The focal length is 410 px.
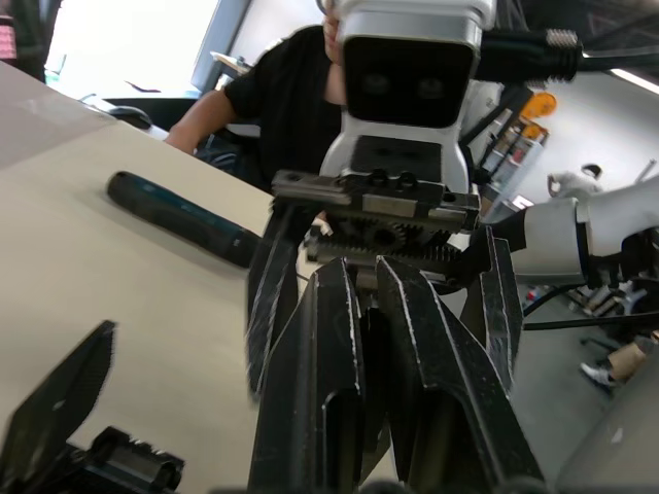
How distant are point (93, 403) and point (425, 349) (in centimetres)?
10.8

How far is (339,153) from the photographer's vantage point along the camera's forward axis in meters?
0.154

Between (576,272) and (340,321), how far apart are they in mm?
273

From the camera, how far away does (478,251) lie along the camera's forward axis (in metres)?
0.141

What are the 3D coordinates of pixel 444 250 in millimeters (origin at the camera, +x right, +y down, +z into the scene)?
(42, 2, 149)

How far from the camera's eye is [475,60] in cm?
11.4

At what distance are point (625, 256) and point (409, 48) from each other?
0.772ft

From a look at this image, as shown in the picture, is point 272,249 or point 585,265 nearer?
point 272,249

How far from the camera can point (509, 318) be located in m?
0.115

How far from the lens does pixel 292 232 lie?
0.486 feet

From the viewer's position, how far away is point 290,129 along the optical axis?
0.936m

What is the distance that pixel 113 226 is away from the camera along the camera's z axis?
0.387 metres

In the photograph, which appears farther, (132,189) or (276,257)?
(132,189)

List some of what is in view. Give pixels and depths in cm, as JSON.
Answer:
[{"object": "seated person", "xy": [278, 114], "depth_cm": 93.8}, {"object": "electric screwdriver", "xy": [179, 217], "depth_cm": 42.2}]

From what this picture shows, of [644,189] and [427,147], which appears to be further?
[644,189]

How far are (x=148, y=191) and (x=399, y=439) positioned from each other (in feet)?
1.359

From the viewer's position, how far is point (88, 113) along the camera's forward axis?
591 millimetres

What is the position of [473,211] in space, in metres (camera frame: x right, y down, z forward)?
(0.047, -0.011, 0.133)
